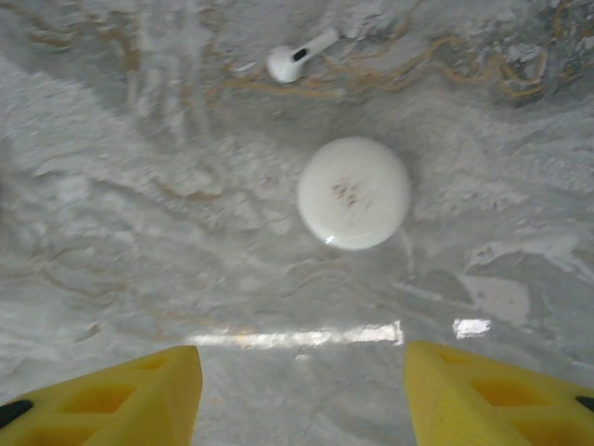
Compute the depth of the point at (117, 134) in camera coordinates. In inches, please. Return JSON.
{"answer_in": 7.7}
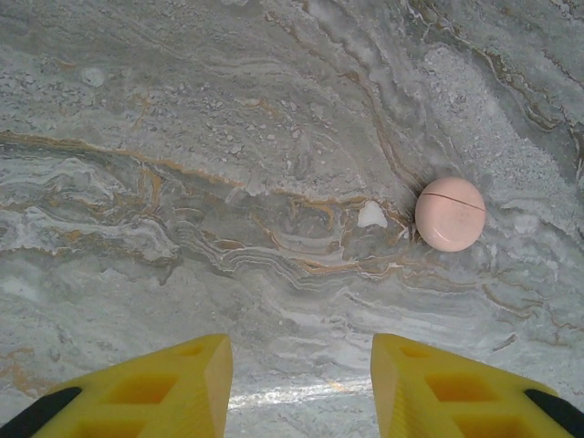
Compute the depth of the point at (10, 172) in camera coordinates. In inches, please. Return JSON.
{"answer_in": 7.0}
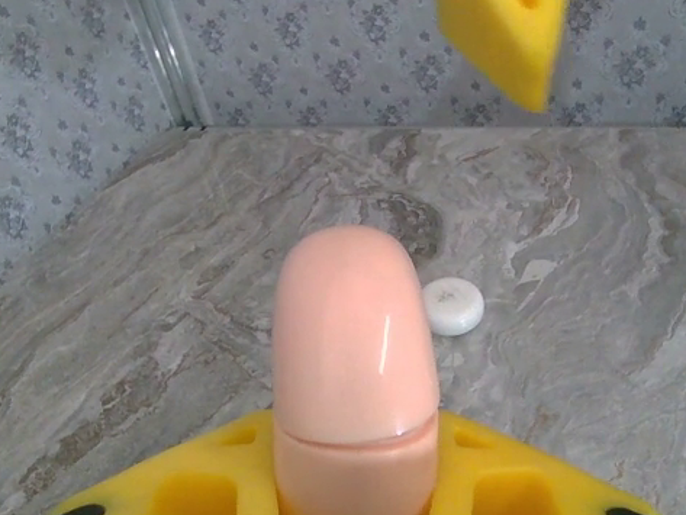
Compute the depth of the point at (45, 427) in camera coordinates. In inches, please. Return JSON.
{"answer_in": 16.4}
